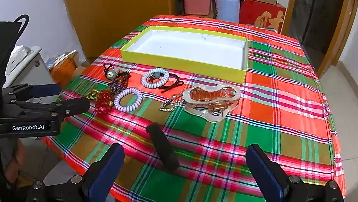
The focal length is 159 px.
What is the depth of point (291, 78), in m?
0.30
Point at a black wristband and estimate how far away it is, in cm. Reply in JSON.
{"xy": [162, 147], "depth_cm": 16.1}
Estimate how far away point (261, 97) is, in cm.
26.9
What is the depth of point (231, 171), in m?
0.19
